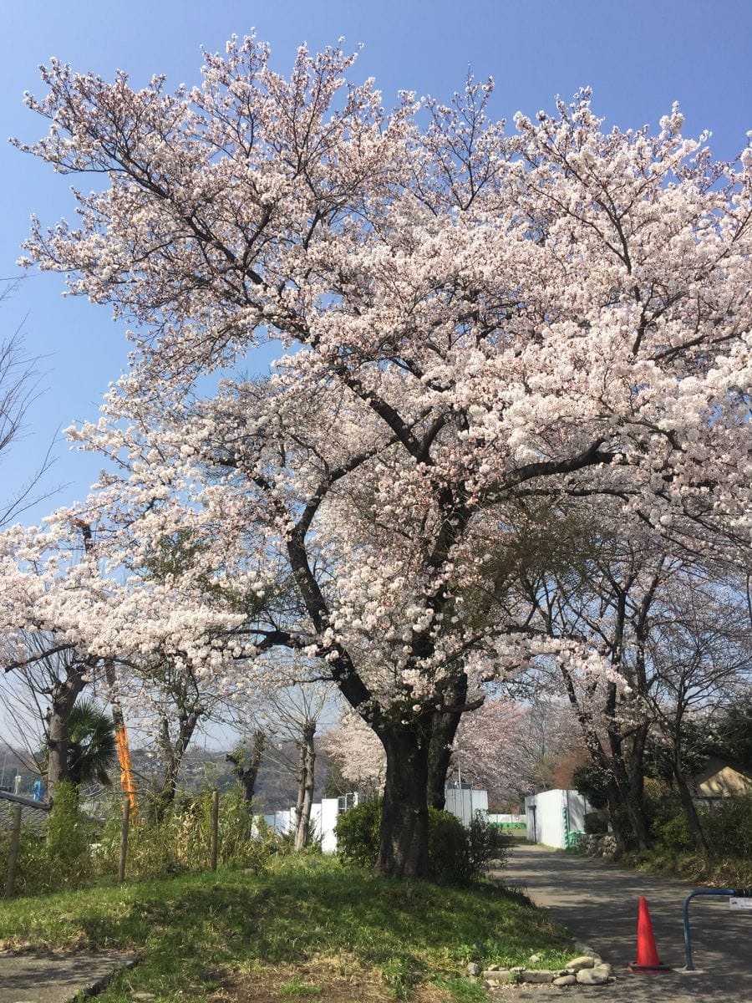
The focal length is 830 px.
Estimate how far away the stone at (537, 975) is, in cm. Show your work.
Endpoints: (520, 976), (553, 976)
Actual size ≈ 29.7 cm
Size in pixels = 553 - 520 = 33 px
Distance from the camera = focal length · actual size / size in pixels = 830 · 29.7 / 33 = 747.0 cm
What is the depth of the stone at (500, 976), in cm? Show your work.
Endpoints: (482, 976), (519, 974)
Actual size ≈ 33.3 cm
Size in pixels = √((519 - 482)² + (976 - 974)²) = 37 px
Distance from the camera = focal length · actual size / size in pixels = 830 · 33.3 / 37 = 747.0 cm
